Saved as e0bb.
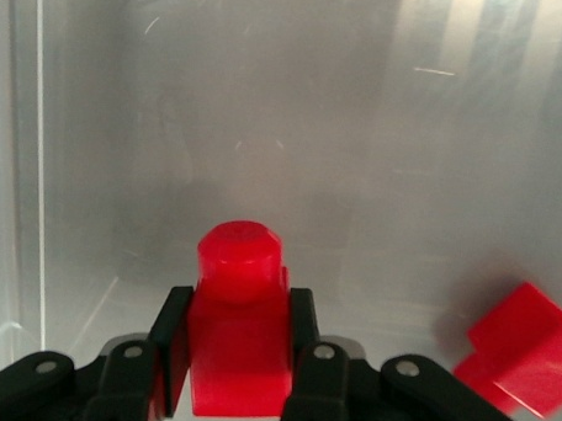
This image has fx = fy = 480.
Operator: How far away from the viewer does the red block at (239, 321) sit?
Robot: About 137 millimeters
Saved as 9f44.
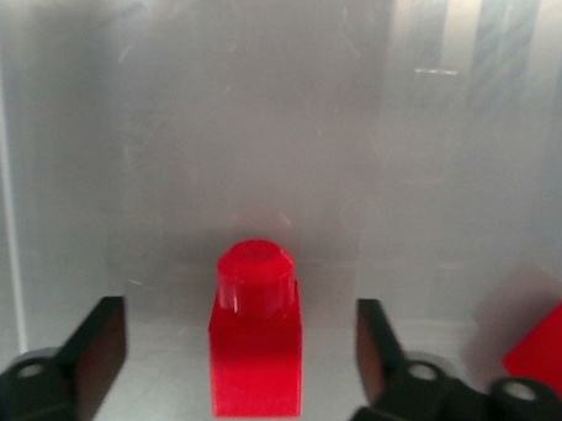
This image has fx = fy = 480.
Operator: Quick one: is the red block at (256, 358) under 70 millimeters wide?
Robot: Yes
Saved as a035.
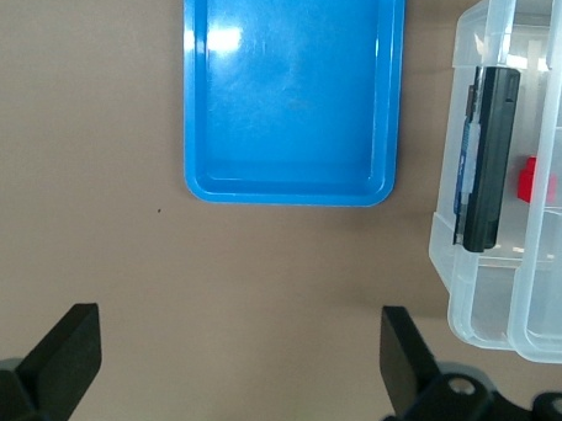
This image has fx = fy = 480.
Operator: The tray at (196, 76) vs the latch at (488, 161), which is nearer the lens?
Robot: The latch
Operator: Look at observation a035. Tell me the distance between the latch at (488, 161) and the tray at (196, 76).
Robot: About 342 millimeters
